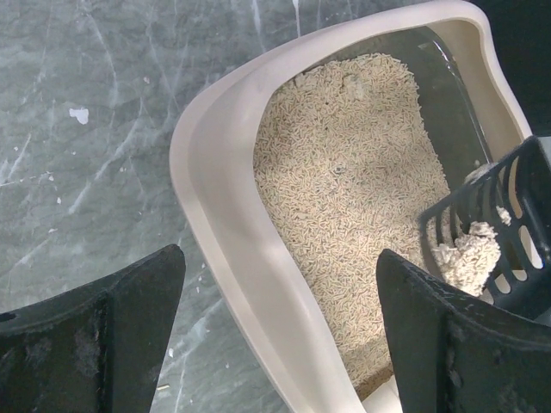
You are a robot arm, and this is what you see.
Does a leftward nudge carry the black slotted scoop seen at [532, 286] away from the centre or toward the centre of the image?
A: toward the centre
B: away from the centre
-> A
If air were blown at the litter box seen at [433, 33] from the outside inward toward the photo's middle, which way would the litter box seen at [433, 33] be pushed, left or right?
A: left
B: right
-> A
